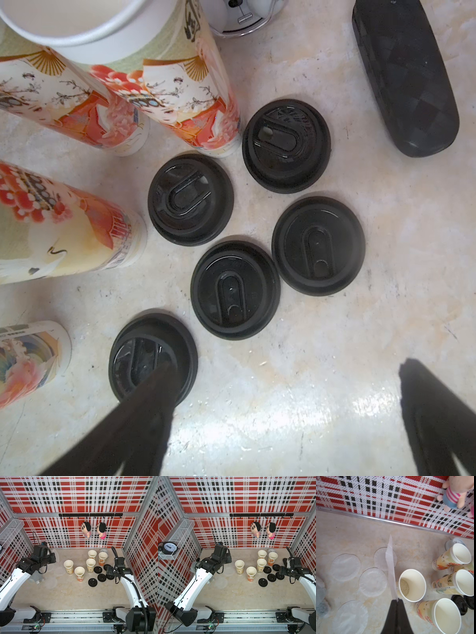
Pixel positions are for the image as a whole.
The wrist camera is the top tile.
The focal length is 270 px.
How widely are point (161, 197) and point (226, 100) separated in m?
0.114

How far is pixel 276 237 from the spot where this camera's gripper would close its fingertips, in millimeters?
174

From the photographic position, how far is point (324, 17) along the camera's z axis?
0.271 meters

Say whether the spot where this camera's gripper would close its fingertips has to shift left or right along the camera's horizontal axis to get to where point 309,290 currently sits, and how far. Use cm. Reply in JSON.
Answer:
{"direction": "right", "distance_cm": 5.0}

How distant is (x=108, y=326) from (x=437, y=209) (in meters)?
0.354

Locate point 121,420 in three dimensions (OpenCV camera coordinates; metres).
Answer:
(-0.028, 0.043, 0.074)

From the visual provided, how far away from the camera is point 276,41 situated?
284 millimetres

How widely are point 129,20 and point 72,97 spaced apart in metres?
0.129

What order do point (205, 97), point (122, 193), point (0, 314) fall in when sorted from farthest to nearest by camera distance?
1. point (0, 314)
2. point (122, 193)
3. point (205, 97)

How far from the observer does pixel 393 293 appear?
0.232 m

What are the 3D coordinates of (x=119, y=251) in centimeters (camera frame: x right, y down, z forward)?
(-10.6, 1.1, 26.9)

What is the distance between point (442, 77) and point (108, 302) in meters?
0.385

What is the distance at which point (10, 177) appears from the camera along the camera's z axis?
0.592ft

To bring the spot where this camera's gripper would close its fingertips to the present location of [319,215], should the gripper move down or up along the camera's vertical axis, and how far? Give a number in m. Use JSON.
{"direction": "up", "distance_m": 0.069}

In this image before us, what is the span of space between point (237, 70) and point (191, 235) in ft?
0.574

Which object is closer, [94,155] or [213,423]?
[213,423]

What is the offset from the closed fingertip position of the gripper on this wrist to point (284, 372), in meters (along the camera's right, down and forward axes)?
(0.029, 0.072, 0.162)

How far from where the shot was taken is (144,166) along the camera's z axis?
316 millimetres

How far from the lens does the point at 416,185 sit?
0.764 ft

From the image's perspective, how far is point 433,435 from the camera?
71mm

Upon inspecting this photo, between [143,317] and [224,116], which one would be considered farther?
[143,317]

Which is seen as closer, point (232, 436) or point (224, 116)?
point (224, 116)

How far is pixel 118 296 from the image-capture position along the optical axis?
31.1 centimetres

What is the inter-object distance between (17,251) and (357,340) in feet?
0.853

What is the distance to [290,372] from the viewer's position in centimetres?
25.4

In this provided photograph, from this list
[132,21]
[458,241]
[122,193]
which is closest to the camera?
[132,21]

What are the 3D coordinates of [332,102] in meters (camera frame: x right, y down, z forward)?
(0.099, -0.131, 0.262)
